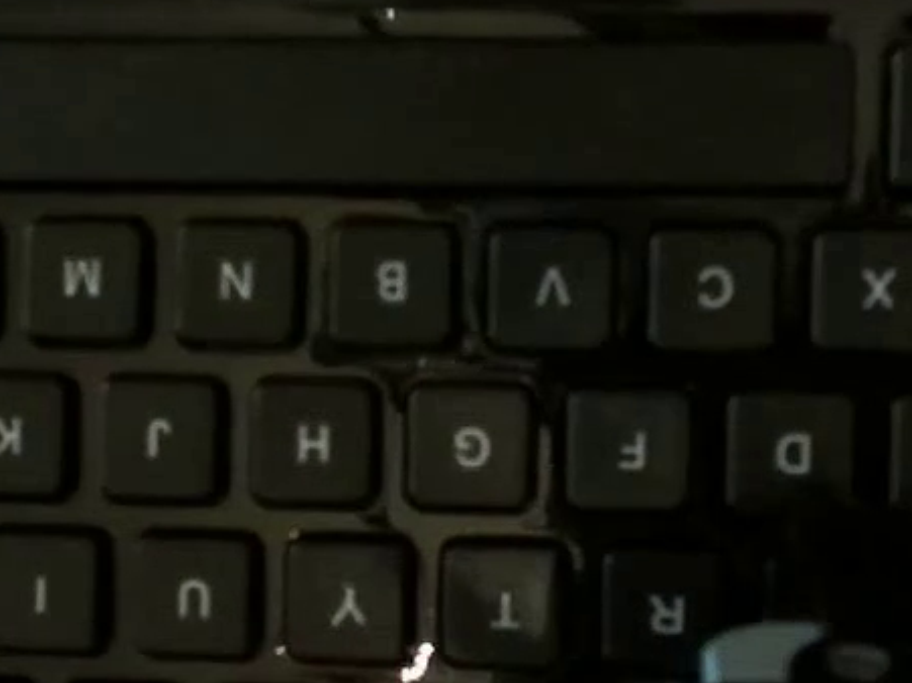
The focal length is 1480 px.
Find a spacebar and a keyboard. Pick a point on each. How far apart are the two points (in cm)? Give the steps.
Spacebar: at (221, 114), depth ≈ 17.6 cm
Keyboard: at (59, 366), depth ≈ 18.1 cm
Gap across the image ≈ 3.6 cm
Depth gap = 18.1 − 17.6 = 0.5 cm
Total distance = √(gap across the image² + depth gap²) = √(3.6² + 0.5²) = 3.6 cm
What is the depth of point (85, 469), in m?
0.18
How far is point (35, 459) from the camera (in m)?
0.18
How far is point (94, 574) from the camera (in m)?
0.18
